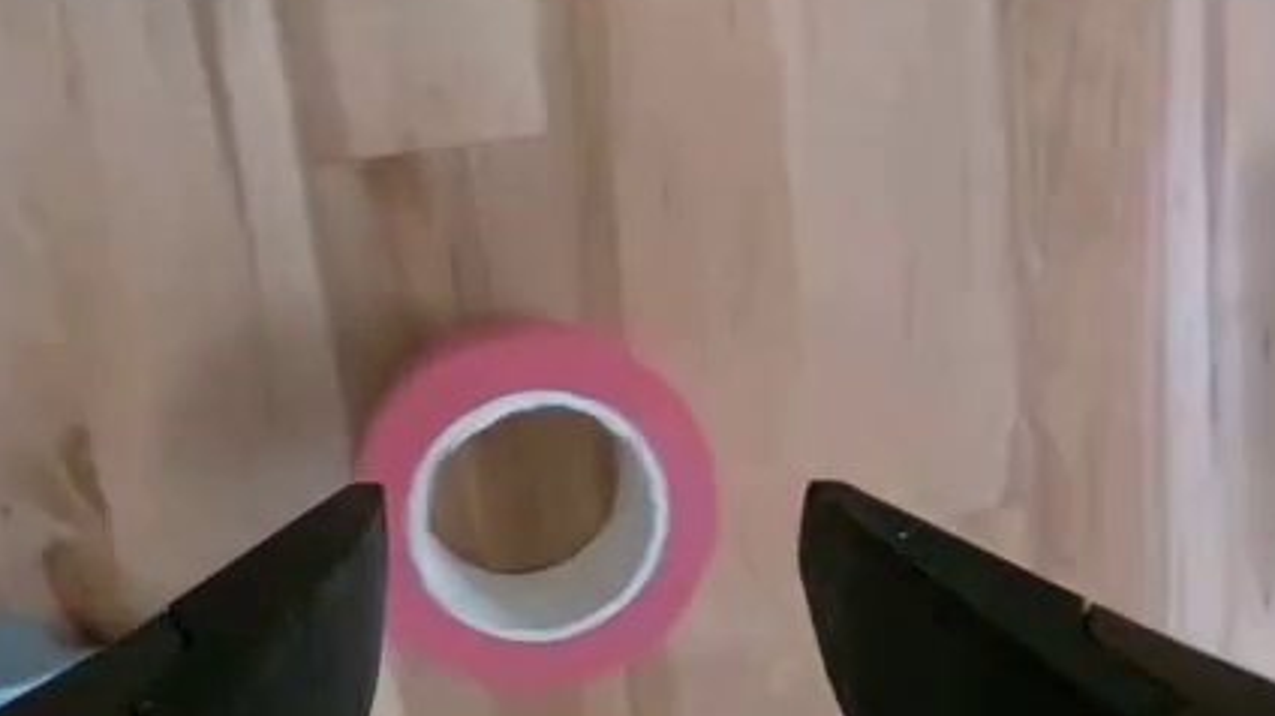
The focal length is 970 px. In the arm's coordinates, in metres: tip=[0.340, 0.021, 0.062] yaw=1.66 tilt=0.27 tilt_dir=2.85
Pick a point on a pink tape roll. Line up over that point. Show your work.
Pink tape roll: pixel (536, 506)
Spot straight below the gripper: (533, 406)
Gap right in the picture ≈ 0.000 m
Gap up in the picture ≈ -0.020 m
Picture right, in the arm's axes = (cos(yaw), sin(yaw)) = (cos(1.66), sin(1.66)) = (-0.089, 0.996)
Picture up, in the arm's axes = (-sin(yaw), cos(yaw)) = (-0.996, -0.089)
Move = gap right × picture right + gap up × picture up = 0.000 × (-0.089, 0.996) + (-0.020) × (-0.996, -0.089) = (0.020, 0.002) m
Goal = tip + move = (0.340, 0.021) + (0.020, 0.002) = (0.360, 0.023) m
Length of the move = √(0.020² + 0.002²) = 0.02010 m
Lined up to begin with (within 0.02 m)? 0.02010 ≥ 0.02, so no
